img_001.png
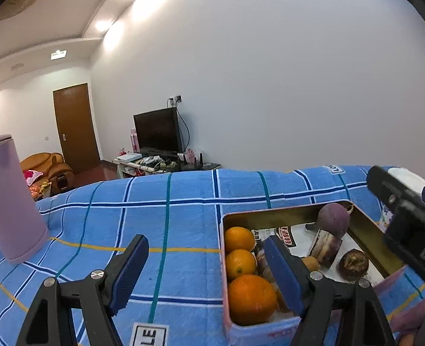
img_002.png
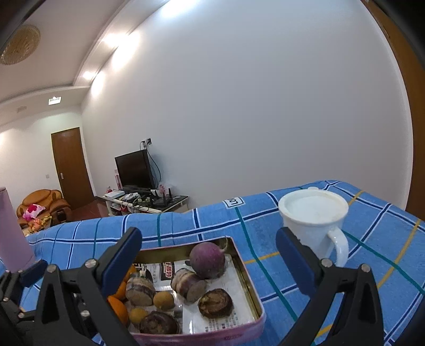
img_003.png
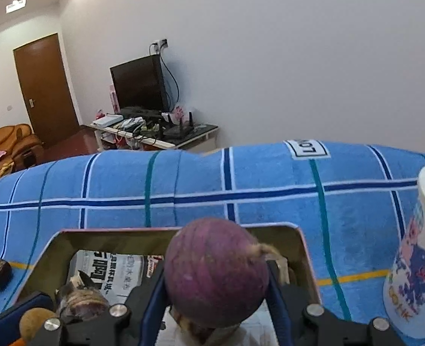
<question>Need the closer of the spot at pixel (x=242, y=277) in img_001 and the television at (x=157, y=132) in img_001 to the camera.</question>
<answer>That would be the spot at pixel (x=242, y=277) in img_001.</answer>
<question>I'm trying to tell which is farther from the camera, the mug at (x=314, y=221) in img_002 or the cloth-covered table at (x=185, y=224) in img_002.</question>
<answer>The cloth-covered table, by depth.</answer>
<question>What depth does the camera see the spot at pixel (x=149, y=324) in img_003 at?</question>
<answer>Maybe 0.2ft.</answer>
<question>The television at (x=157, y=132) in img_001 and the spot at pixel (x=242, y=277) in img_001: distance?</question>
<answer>It's about 6.2ft.</answer>
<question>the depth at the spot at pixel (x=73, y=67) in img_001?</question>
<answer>About 9.4ft.</answer>
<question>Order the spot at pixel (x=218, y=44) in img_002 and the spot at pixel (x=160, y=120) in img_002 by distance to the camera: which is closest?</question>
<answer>The closer one is the spot at pixel (x=218, y=44) in img_002.</answer>
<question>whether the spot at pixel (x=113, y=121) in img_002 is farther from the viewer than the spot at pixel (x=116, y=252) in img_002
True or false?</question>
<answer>true</answer>
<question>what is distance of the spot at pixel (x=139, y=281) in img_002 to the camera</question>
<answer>0.6ft from the camera.</answer>
